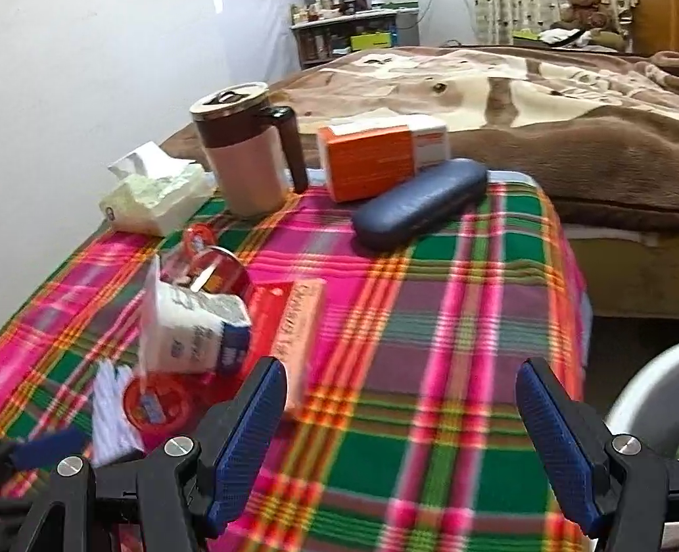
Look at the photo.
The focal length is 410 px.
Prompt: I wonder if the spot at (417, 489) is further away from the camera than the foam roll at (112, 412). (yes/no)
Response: no

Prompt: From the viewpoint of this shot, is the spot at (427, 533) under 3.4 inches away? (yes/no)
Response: no

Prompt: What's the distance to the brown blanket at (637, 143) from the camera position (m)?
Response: Estimated at 0.464 meters.

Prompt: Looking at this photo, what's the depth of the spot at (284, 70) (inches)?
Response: The spot at (284, 70) sits about 89.9 inches away.

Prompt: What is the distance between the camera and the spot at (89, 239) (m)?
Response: The spot at (89, 239) sits about 0.506 meters away.

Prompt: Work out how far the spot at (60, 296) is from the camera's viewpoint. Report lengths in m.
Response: I'd say 0.396 meters.

